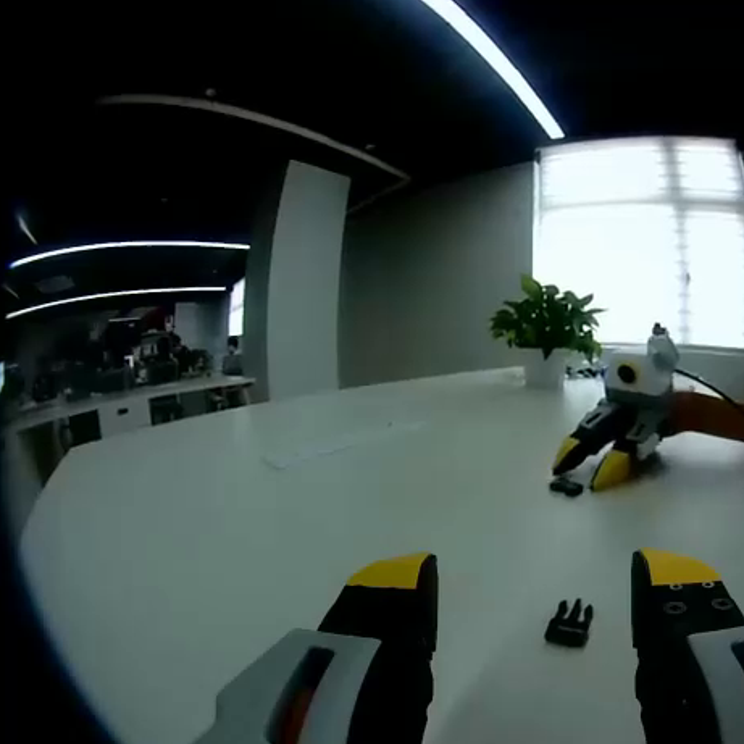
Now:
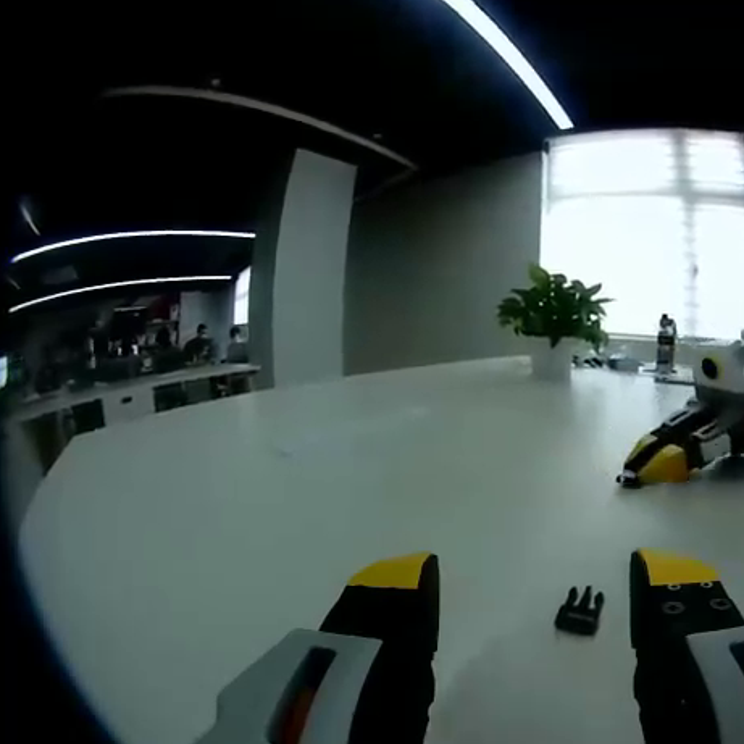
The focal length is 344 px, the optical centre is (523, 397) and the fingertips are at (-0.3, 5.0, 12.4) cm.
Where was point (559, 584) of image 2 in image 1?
[550, 597]
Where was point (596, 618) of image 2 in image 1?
[586, 631]
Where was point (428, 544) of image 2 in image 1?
[425, 545]
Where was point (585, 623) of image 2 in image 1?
[574, 635]
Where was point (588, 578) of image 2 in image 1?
[579, 588]
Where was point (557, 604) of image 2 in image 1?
[547, 617]
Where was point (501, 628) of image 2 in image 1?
[494, 639]
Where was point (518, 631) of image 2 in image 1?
[512, 640]
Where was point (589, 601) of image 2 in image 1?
[579, 613]
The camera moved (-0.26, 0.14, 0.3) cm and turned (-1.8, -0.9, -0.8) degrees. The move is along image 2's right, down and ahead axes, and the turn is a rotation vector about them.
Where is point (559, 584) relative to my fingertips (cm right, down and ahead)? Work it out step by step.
Match in image 1: (550, 597)
Lens distortion: too large to triangulate
Depth by eye ≈ 17.0 cm
Right of the camera ≈ 2.0 cm
Down from the camera ≈ 10.3 cm
From the fingertips = (right, down, depth) - fingertips = (2.0, 10.3, 17.0) - (-0.3, 5.0, 12.4) = (2.3, 5.3, 4.6) cm
Would closing now pinch that exact spot? no
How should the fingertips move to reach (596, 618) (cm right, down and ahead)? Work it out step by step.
Match in image 1: (586, 631)
Lens distortion: too large to triangulate
Depth by eye ≈ 13.4 cm
Right of the camera ≈ 3.4 cm
Down from the camera ≈ 10.3 cm
From the fingertips = (right, down, depth) - fingertips = (3.4, 10.3, 13.4) - (-0.3, 5.0, 12.4) = (3.7, 5.3, 1.0) cm
Would closing now pinch that exact spot? no
